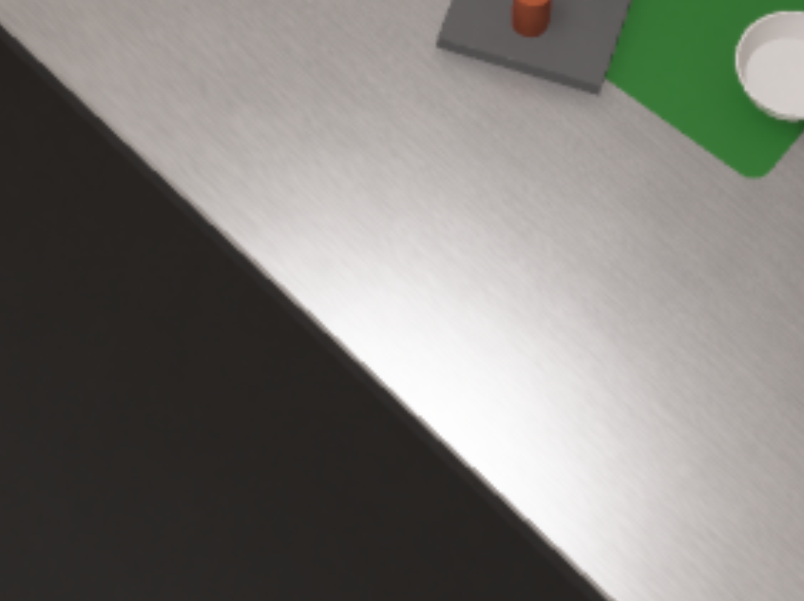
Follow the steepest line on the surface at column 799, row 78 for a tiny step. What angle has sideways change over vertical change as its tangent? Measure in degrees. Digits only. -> 90
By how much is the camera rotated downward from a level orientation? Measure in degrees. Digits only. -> 68
